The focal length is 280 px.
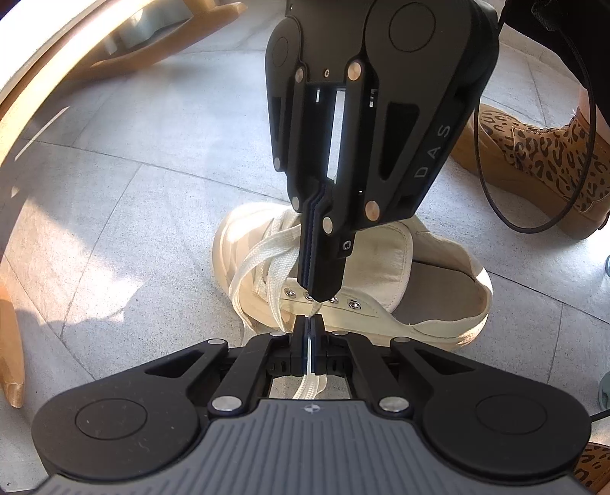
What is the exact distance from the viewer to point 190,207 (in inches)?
12.70

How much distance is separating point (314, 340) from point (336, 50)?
12.2 cm

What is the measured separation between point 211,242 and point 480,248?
0.295m

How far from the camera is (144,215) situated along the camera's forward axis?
32.9cm

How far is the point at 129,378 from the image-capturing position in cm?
6.1

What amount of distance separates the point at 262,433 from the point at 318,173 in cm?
11.6

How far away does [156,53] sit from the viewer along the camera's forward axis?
0.430 meters

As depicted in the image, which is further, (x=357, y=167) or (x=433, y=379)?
(x=357, y=167)

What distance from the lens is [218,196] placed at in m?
0.323

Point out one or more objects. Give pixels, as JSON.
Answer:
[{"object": "lace", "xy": [311, 383]}, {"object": "shoe", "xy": [431, 316]}]

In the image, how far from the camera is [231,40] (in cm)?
47.2

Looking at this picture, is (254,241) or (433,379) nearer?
(433,379)

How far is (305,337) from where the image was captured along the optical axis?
12.6cm

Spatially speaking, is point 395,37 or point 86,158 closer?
point 395,37

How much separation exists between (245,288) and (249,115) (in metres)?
0.273

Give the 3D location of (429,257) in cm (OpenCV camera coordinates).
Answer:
(9.4, 0.3, 21.4)

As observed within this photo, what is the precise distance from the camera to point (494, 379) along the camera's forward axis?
0.059 metres

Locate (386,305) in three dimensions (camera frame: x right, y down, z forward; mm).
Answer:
(52, 36, 188)
